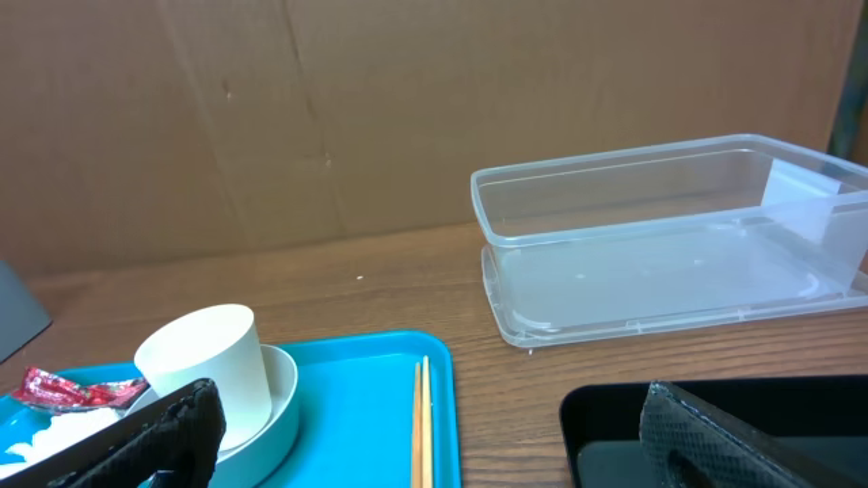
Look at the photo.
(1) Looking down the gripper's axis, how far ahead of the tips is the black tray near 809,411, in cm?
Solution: Along the tool axis, the black tray near 809,411 sits beyond the tool tip by 12.1 centimeters.
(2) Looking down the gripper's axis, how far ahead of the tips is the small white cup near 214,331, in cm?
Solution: Along the tool axis, the small white cup near 214,331 sits beyond the tool tip by 19.1 centimeters.
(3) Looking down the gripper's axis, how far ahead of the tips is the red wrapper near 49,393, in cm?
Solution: Along the tool axis, the red wrapper near 49,393 sits beyond the tool tip by 20.7 centimeters.
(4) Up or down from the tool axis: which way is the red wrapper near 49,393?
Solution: For pointing at the red wrapper near 49,393, the required vertical shift in the gripper's own frame is down.
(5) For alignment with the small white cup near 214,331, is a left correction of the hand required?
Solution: Yes.
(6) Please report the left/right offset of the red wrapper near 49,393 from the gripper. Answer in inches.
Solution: The left/right displacement of the red wrapper near 49,393 relative to the tool tip is 12.7 inches left.
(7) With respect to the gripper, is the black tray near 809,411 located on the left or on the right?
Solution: With the gripper as reference, the black tray near 809,411 sits to the right.
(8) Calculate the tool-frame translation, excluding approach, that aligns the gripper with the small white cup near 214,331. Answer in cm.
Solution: The sideways and vertical offset from the gripper's axis to the small white cup near 214,331 is 15.8 centimeters left and 12.1 centimeters down.
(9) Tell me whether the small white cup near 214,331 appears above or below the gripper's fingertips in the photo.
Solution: In the photo, the small white cup near 214,331 is above the gripper's fingertips.
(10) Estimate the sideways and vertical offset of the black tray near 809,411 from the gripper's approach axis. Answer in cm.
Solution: The alignment correction needed for the black tray near 809,411 in the end effector's frame is 22.1 centimeters right and 12.5 centimeters down.
